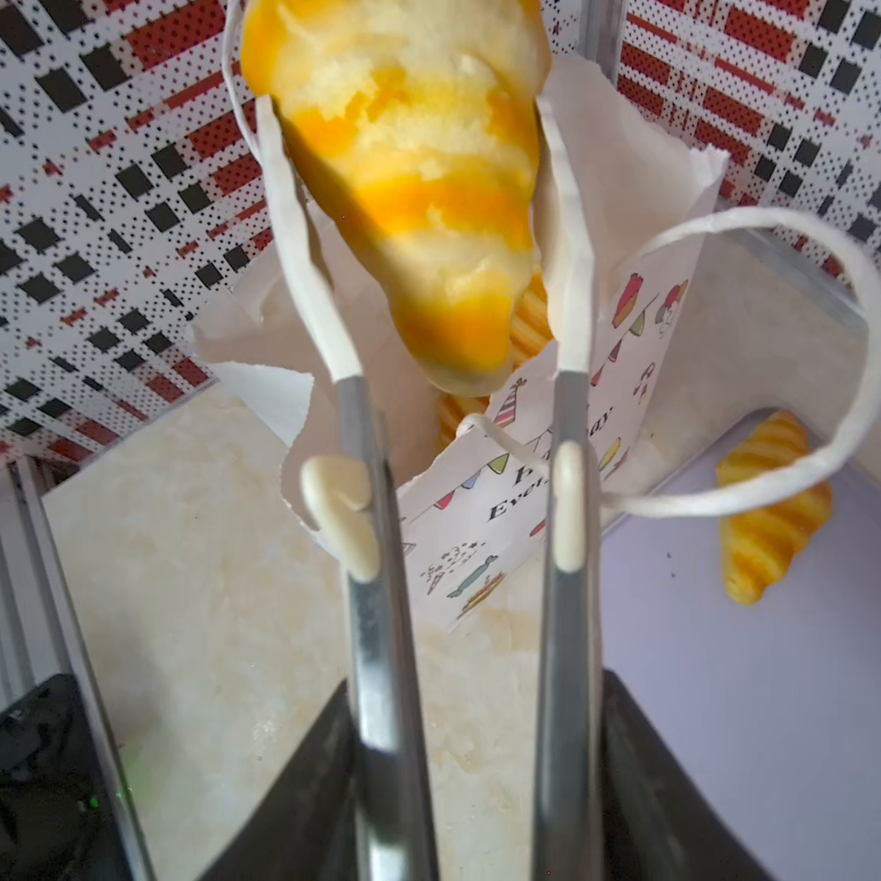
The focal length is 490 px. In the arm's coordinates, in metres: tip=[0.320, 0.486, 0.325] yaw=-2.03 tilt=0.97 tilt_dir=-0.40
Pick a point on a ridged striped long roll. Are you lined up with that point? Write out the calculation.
Ridged striped long roll: at (402, 84)
Where the gripper would land, going straight down: (514, 724)
Error right in the image: about -0.014 m
Error up in the image: about 0.120 m
Image right, in the arm's axes = (cos(yaw), sin(yaw)) = (cos(-2.03), sin(-2.03)) = (-0.443, -0.896)
Image up, in the arm's axes = (-sin(yaw), cos(yaw)) = (0.896, -0.443)
Move = error right * image right + error up * image up = -0.014 * (-0.443, -0.896) + 0.120 * (0.896, -0.443) = (0.114, -0.041) m
Goal = tip + move = (0.320, 0.486) + (0.114, -0.041) = (0.434, 0.445) m
Length of the move = sqrt(0.114^2 + (-0.041)^2) = 0.121 m
Lined up (within 0.02 m)? 0.121 >= 0.02, so no
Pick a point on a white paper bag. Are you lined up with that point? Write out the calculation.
White paper bag: at (470, 493)
Where the gripper would land, going straight down: (514, 724)
Error right in the image: about -0.013 m
Error up in the image: about 0.093 m
Image right, in the arm's axes = (cos(yaw), sin(yaw)) = (cos(-2.03), sin(-2.03)) = (-0.443, -0.896)
Image up, in the arm's axes = (-sin(yaw), cos(yaw)) = (0.896, -0.443)
Move = error right * image right + error up * image up = -0.013 * (-0.443, -0.896) + 0.093 * (0.896, -0.443) = (0.089, -0.030) m
Goal = tip + move = (0.320, 0.486) + (0.089, -0.030) = (0.409, 0.456) m
Length of the move = sqrt(0.089^2 + (-0.030)^2) = 0.094 m
Lined up (within 0.02 m)? 0.094 >= 0.02, so no
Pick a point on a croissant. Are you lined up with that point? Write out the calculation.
Croissant: at (769, 534)
Where the gripper would land, going straight down: (514, 724)
Error right in the image: about 0.193 m
Error up in the image: about 0.115 m
Image right, in the arm's axes = (cos(yaw), sin(yaw)) = (cos(-2.03), sin(-2.03)) = (-0.443, -0.896)
Image up, in the arm's axes = (-sin(yaw), cos(yaw)) = (0.896, -0.443)
Move = error right * image right + error up * image up = 0.193 * (-0.443, -0.896) + 0.115 * (0.896, -0.443) = (0.018, -0.224) m
Goal = tip + move = (0.320, 0.486) + (0.018, -0.224) = (0.338, 0.262) m
Length of the move = sqrt(0.018^2 + (-0.224)^2) = 0.225 m
Lined up (within 0.02 m)? 0.225 >= 0.02, so no
